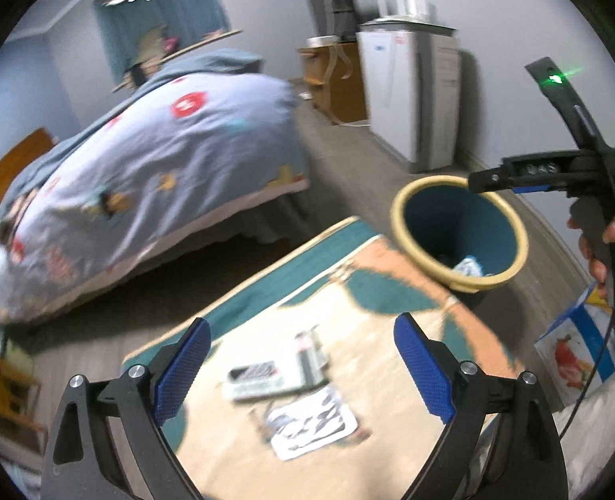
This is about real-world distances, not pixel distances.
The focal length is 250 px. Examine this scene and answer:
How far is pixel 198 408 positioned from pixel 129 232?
42.9 centimetres

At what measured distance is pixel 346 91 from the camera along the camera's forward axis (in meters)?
1.16

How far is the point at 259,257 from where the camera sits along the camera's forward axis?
74.2 centimetres

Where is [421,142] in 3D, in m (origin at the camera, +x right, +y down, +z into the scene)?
(0.432, -0.406, 0.790)

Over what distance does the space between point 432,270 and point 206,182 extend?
413 millimetres

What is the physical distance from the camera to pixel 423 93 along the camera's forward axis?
64.4 cm

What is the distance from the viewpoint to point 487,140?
683 mm

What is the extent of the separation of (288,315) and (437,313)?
0.703 ft

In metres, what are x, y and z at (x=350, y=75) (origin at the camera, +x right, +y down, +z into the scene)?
(0.237, -0.953, 1.081)

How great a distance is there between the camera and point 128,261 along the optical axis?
0.50 meters

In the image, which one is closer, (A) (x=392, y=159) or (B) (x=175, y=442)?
(B) (x=175, y=442)

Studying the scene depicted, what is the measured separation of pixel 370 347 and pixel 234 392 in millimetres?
186

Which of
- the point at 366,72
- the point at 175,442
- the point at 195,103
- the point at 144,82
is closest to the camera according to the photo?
the point at 175,442

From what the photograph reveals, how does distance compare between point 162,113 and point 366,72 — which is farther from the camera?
point 366,72

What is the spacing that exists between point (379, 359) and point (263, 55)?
9.997 ft

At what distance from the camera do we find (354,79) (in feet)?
3.60

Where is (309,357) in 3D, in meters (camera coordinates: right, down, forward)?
(0.003, 0.132, 0.284)

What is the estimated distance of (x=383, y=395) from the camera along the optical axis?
0.818 ft

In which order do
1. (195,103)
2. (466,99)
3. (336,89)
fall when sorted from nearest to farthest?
(195,103) < (466,99) < (336,89)

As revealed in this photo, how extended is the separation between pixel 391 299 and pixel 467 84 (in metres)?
0.92

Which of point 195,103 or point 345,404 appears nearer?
point 345,404

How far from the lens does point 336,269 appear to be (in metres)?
0.38

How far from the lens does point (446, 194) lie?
1.464 feet
